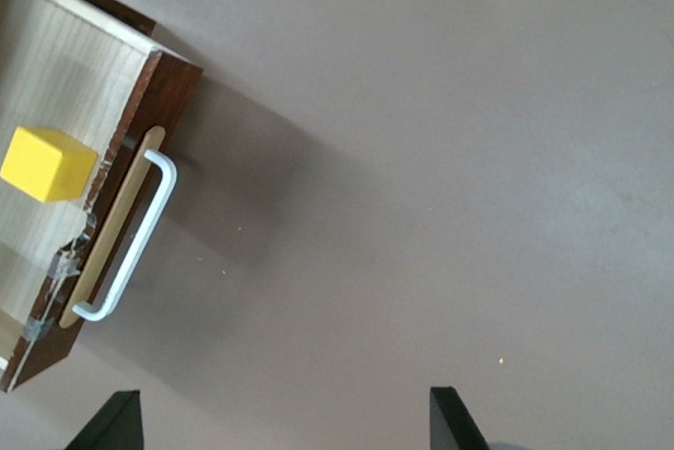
### distance left right from fingers to the drawer at 46,52 in inches? Answer in a sentence.
I need to move sideways to line up with the drawer at 46,52, and the move is 9.4 inches to the left.

### Lateral shift needed to align the end effector with the yellow block at 46,162 in inches? Answer in a sentence.
Measured sideways from the fingers, the position of the yellow block at 46,162 is 8.5 inches to the left.

### How far must the end effector move forward until its tips are level with the white handle at 82,308 in inches? Answer in a sentence.
The gripper's remaining advance to be level with the white handle at 82,308 is 10.8 inches.

### The drawer at 46,52: how far in front of the fingers, along the direction the hand points in inches? Answer in a sentence.
The forward distance from the fingertips along the approach axis to the drawer at 46,52 is 12.3 inches.

